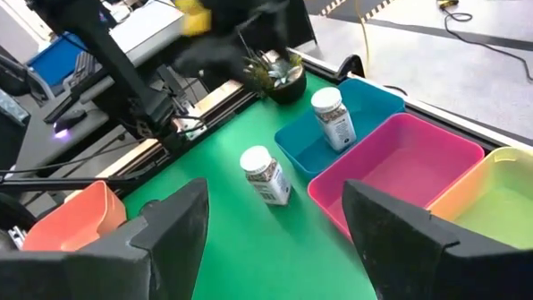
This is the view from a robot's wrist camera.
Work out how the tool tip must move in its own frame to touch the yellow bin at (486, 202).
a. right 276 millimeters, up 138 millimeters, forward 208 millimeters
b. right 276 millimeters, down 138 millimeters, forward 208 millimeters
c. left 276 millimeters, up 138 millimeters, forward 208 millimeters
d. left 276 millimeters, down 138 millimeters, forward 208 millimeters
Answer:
b
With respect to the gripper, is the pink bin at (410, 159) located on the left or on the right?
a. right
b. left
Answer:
a
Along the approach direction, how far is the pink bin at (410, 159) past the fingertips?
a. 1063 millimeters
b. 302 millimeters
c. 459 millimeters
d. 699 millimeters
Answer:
b
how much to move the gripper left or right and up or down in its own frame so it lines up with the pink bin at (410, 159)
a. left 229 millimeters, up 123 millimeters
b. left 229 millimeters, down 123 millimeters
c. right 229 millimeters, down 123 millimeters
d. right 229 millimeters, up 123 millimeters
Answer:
c
